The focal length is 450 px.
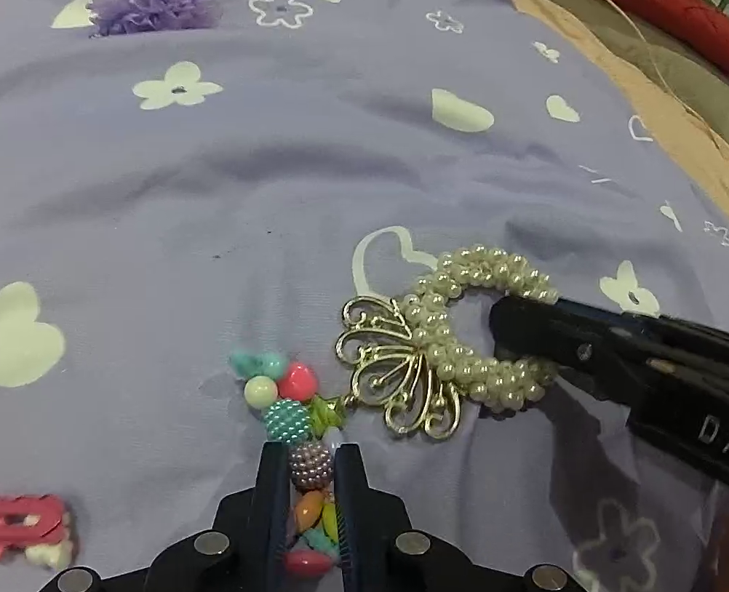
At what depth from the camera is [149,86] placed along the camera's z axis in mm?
189

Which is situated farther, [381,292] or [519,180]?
[519,180]

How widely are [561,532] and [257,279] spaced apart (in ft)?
0.460

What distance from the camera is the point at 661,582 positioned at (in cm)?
12.7

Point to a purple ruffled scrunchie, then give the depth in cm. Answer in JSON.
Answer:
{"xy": [152, 4], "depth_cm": 19.6}

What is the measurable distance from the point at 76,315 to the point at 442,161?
0.178 meters

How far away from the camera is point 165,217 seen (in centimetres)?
15.4

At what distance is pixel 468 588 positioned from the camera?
62mm

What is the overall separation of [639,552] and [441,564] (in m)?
0.129

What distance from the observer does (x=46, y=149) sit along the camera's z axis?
0.153 m

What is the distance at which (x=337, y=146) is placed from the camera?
0.195 metres

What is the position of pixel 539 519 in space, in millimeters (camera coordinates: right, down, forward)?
(62, 74, 132)

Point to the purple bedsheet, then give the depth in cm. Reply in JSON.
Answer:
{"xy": [185, 193], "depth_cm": 16.1}

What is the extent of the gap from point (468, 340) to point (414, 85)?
157 mm

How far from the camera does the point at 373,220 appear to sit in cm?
17.8

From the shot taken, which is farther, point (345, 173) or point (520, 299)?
point (345, 173)

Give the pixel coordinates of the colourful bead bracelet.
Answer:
(290, 419)

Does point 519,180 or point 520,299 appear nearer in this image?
point 520,299

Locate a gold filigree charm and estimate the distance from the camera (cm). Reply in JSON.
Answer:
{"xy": [399, 375], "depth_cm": 13.8}

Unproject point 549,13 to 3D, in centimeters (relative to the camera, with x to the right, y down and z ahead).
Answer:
(36.5, -54.1, 68.0)

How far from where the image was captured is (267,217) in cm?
16.7
